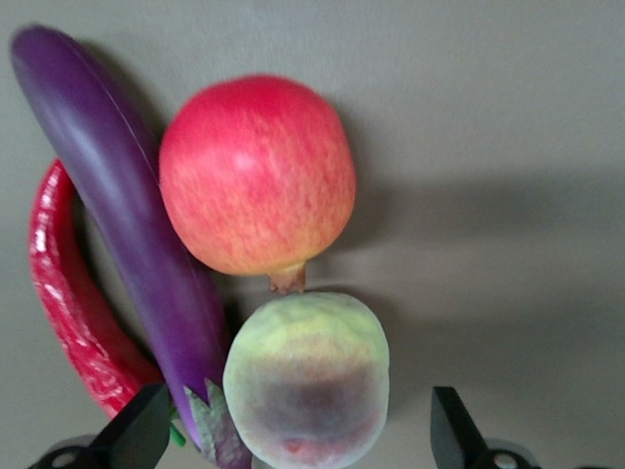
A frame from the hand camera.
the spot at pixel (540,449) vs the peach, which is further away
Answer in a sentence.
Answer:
When the spot at pixel (540,449) and the peach are compared by camera distance, the farther is the spot at pixel (540,449).
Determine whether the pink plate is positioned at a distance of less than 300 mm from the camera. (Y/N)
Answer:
This photo doesn't show any pink plate.
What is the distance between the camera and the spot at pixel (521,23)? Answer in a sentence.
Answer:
The depth of the spot at pixel (521,23) is 187 mm.
